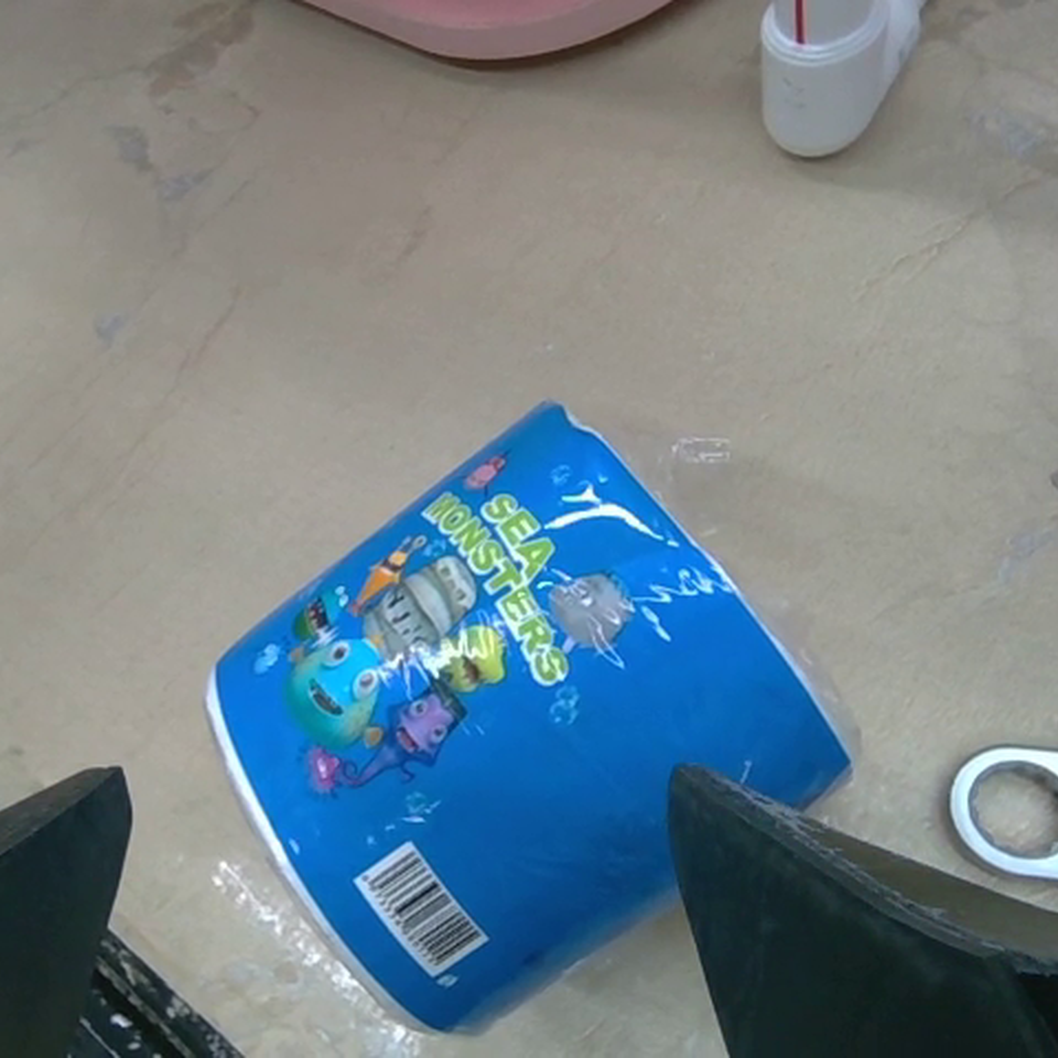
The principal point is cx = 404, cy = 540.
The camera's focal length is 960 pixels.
Question: Where in 3D space is the blue printed roll, relative to the camera? Use the camera axes x right, y down, z forward and give the answer in m.
Answer: 0.011, 0.031, 0.181

